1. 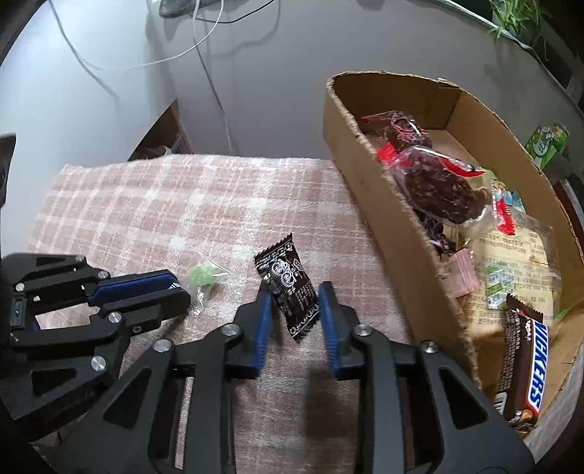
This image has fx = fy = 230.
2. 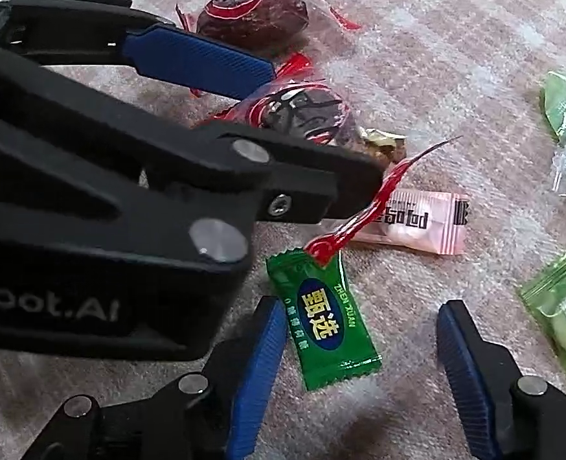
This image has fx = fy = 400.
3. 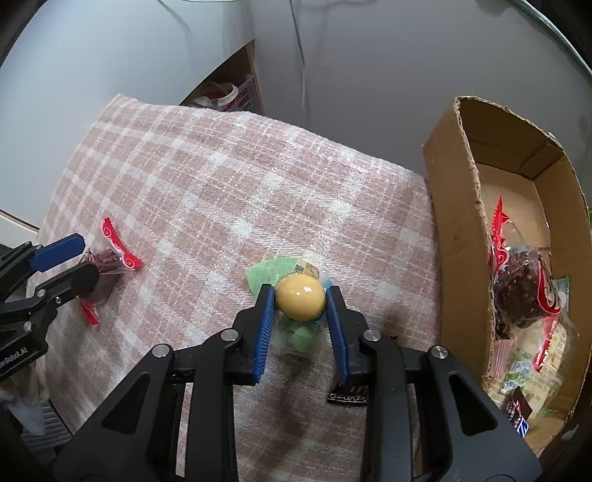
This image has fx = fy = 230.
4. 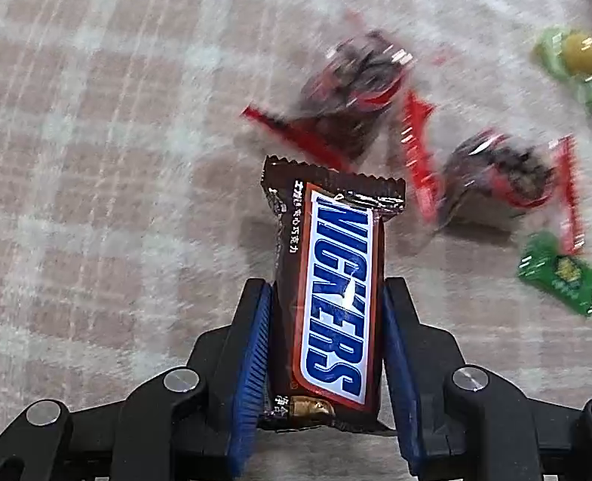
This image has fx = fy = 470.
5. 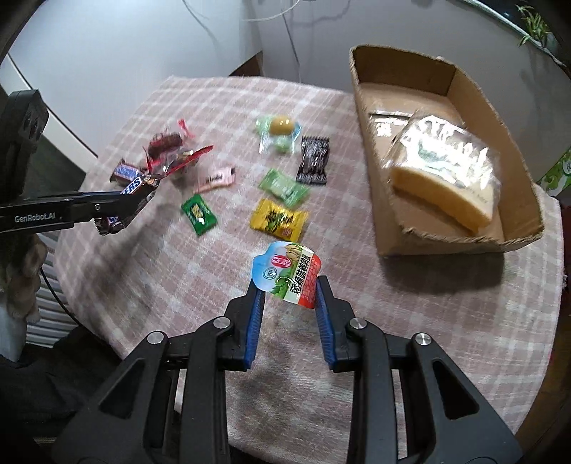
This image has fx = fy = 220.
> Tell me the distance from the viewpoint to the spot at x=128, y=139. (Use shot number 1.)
I'd estimate 37.2 cm.
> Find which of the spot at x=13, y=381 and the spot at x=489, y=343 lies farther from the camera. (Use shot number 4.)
The spot at x=489, y=343.
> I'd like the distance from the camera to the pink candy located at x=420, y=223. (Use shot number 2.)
Roughly 12.4 cm.
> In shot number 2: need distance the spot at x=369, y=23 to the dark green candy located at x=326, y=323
Roughly 12.7 cm.
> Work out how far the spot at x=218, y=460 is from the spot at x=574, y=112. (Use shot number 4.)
It comes to 23.6 cm.
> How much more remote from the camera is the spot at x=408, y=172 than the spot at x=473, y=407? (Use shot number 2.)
The spot at x=408, y=172 is farther by 5.7 cm.
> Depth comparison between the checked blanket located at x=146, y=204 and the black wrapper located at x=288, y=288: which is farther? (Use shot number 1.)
The checked blanket, by depth.
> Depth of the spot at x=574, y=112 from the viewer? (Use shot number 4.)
About 20.8 cm.
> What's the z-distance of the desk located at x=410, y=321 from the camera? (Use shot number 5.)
It's about 14.3 cm away.
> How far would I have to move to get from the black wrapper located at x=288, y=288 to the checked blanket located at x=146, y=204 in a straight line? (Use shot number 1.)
Best guess: 13.7 cm.
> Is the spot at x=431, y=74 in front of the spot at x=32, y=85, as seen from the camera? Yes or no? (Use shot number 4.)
no
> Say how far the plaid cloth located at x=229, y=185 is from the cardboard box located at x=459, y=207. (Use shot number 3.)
My estimate is 14.2 cm.
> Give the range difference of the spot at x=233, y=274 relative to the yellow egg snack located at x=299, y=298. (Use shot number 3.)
The spot at x=233, y=274 is farther by 2.3 cm.
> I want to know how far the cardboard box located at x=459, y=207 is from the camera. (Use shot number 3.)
9.5 cm from the camera.
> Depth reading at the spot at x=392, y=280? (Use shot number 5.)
15.9 cm or so.
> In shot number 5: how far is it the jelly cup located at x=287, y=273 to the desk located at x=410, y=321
approx 11.6 cm
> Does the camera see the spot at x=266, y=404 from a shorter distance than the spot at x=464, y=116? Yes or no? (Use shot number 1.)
yes
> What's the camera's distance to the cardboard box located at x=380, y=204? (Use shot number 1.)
Its depth is about 10.5 cm.
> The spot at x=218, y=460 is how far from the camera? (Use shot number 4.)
Maybe 7.1 cm.
